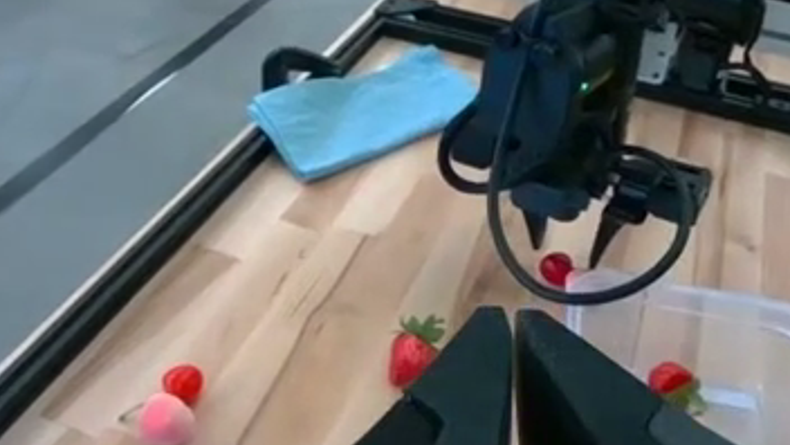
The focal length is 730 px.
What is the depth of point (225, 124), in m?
2.052
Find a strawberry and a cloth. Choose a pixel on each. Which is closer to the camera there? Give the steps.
Strawberry: pixel (418, 338), depth ≈ 46.9 cm
Cloth: pixel (333, 122), depth ≈ 65.2 cm
Comparison: 46.9 < 65.2
Closer to the camera: strawberry
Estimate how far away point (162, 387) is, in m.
0.422
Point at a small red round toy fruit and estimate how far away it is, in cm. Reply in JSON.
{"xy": [182, 383], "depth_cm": 42.2}
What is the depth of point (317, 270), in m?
0.520
